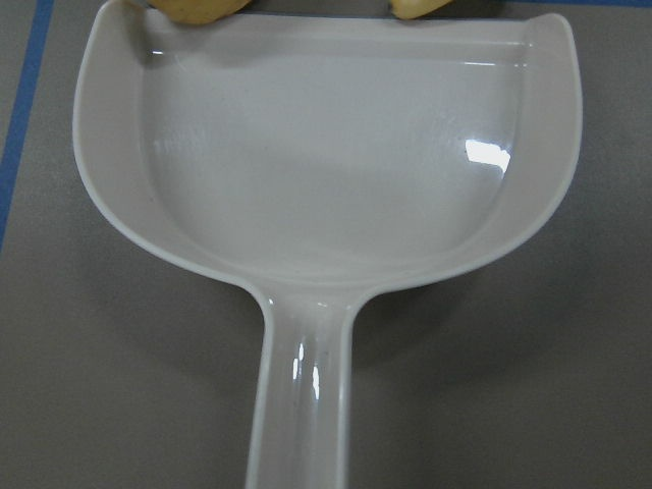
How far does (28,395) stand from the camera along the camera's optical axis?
22.2 centimetres

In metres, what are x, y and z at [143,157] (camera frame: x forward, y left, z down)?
(0.247, 0.095, -0.047)

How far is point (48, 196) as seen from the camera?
24.5 cm

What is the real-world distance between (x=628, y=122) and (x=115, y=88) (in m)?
0.265

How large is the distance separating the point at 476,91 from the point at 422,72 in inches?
1.19

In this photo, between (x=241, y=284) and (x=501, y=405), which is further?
(x=501, y=405)

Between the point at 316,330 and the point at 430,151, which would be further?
the point at 430,151

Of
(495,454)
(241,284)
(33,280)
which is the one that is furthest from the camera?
(33,280)

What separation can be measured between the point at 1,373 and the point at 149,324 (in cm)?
7.3

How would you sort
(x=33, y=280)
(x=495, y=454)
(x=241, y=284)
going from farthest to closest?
(x=33, y=280) → (x=495, y=454) → (x=241, y=284)

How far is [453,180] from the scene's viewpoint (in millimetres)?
241

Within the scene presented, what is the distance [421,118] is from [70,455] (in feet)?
0.774

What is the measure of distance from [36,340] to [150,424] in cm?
7.0

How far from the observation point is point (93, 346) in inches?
8.94

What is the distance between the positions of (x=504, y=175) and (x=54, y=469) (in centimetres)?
25.5

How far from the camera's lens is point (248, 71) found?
0.845ft

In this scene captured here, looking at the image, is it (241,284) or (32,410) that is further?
(32,410)

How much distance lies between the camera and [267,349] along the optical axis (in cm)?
16.4

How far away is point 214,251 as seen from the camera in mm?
235

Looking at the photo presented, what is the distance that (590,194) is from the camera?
24.0 cm

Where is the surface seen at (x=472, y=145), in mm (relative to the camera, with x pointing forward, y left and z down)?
(245, -75, -53)

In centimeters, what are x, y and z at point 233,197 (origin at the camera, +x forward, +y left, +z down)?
(24.1, 4.7, -2.6)

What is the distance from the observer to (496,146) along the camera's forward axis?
244mm
